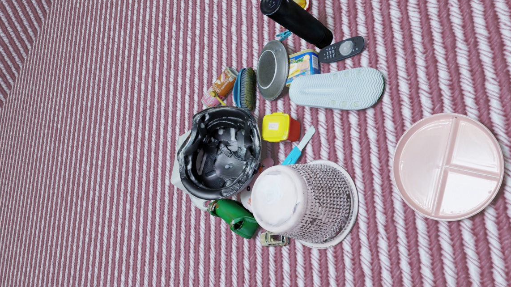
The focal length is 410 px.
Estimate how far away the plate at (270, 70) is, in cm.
120.5
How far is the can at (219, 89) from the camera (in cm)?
133.7
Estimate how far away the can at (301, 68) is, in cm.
114.9
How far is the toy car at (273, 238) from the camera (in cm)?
110.4
